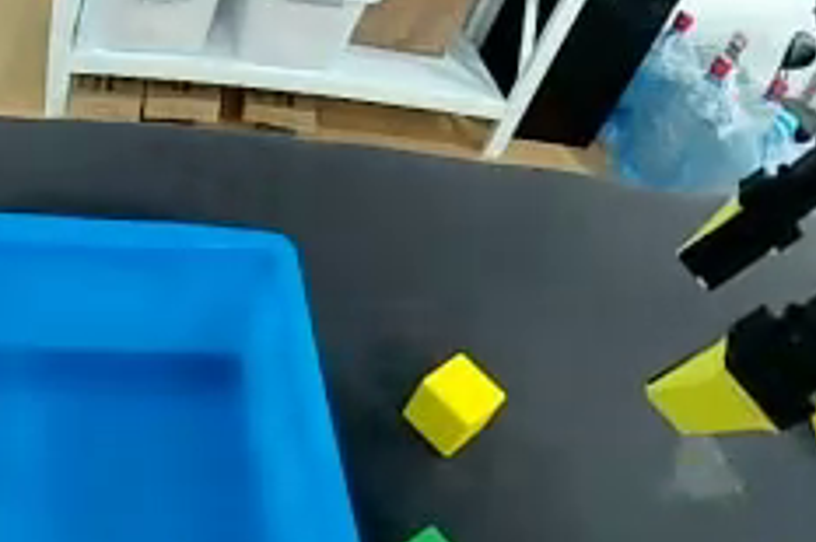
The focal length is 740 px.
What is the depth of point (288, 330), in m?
0.268
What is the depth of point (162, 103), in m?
1.502
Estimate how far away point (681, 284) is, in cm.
52.2
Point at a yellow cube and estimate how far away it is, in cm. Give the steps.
Pixel: (460, 396)
Opposite edges: (422, 435), (486, 371)
Apparent size = √((486 − 422)² + (435 − 371)²) = 91 px
True size ≈ 4.2 cm
Distance = focal length × true size / apparent size = 740 × 4.2 / 91 = 34.2 cm
